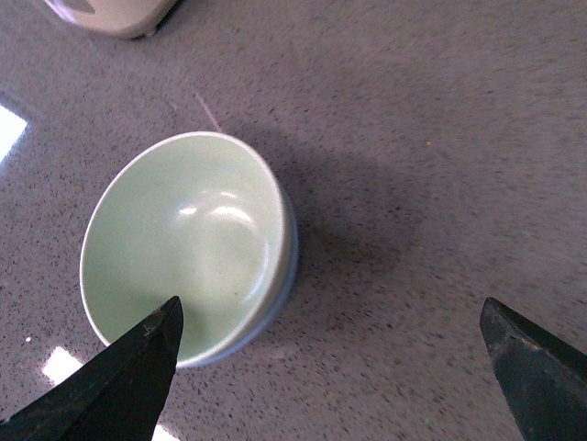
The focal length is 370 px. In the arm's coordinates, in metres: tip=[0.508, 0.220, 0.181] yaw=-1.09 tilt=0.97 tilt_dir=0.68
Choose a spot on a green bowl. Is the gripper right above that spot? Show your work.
Green bowl: pixel (193, 224)
Where the gripper would land: (367, 352)
Offset right in the picture ≈ -0.121 m
Offset up in the picture ≈ 0.089 m
Picture right, in the arm's axes = (cos(yaw), sin(yaw)) = (cos(-1.09), sin(-1.09)) = (0.462, -0.887)
Picture up, in the arm's axes = (-sin(yaw), cos(yaw)) = (0.887, 0.462)
Move = offset right × picture right + offset up × picture up = -0.121 × (0.462, -0.887) + 0.089 × (0.887, 0.462) = (0.023, 0.148) m
New position = tip + move = (0.508, 0.220) + (0.023, 0.148) = (0.531, 0.368) m
Distance to move = √(0.023² + 0.148²) = 0.150 m
Lined up (within 0.02 m)? 0.150 ≥ 0.02, so no
